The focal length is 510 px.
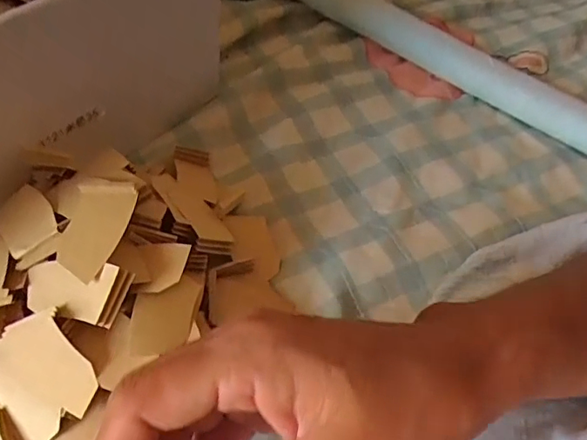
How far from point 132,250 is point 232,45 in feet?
0.73

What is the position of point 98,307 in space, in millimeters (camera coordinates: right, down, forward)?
(-83, 37, 216)

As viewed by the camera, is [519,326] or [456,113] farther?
[456,113]

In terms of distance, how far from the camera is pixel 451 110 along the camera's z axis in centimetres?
37.7

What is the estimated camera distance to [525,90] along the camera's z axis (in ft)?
1.24

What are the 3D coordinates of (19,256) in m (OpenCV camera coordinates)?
(-0.125, 0.017, 0.231)

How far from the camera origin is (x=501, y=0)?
0.46 metres

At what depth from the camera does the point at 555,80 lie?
1.335ft

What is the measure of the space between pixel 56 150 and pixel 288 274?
0.14 meters

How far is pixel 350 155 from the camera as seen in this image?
341 millimetres

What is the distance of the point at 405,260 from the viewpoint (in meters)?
0.29

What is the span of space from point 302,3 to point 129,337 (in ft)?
1.04

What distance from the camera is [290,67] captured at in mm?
380

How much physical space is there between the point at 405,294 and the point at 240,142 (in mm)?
146

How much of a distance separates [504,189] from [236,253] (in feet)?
0.61

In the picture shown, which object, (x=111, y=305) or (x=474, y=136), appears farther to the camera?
(x=474, y=136)

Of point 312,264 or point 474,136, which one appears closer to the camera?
point 312,264

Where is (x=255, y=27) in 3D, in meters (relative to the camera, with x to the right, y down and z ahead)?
(-0.030, -0.154, 0.403)

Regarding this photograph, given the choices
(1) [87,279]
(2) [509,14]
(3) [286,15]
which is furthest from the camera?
(2) [509,14]

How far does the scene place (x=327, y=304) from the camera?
0.27 m

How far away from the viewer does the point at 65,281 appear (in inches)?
8.72

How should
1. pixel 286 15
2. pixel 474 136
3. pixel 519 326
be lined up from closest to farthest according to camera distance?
pixel 519 326, pixel 474 136, pixel 286 15

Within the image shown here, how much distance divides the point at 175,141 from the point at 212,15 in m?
0.09
